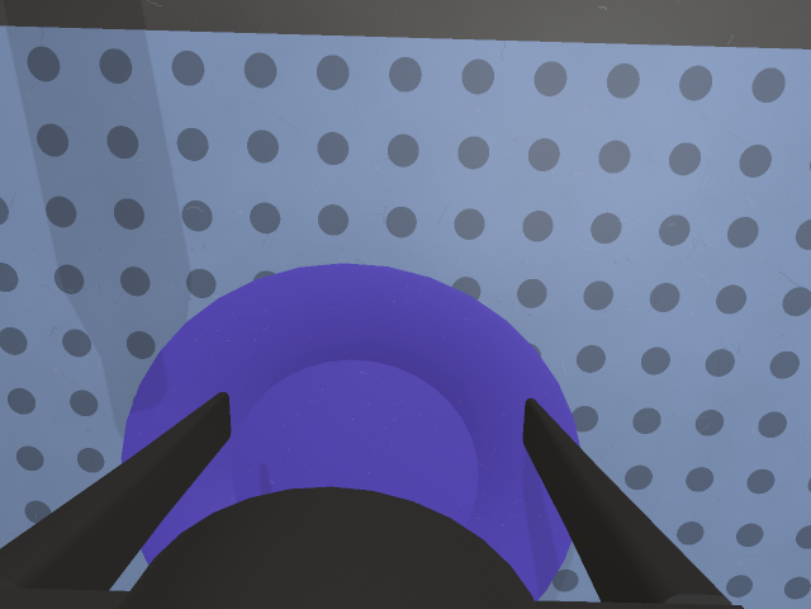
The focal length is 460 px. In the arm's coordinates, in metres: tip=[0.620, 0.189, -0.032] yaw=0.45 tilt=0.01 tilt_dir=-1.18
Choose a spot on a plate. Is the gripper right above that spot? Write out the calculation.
Plate: pixel (364, 404)
Spot straight below the gripper: (380, 394)
Offset right in the picture ≈ -0.006 m
Offset up in the picture ≈ -0.004 m
Picture right, in the arm's axes = (cos(yaw), sin(yaw)) = (cos(0.45), sin(0.45)) = (0.900, 0.435)
Picture up, in the arm's axes = (-sin(yaw), cos(yaw)) = (-0.435, 0.900)
Move = offset right * picture right + offset up * picture up = -0.006 * (0.900, 0.435) + (-0.004) * (-0.435, 0.900) = (-0.004, -0.006) m
Goal = tip + move = (0.620, 0.189) + (-0.004, -0.006) = (0.616, 0.183) m
Length of the move = sqrt((-0.004)^2 + (-0.006)^2) = 0.007 m
Lined up (within 0.02 m)? 0.007 < 0.02, so yes
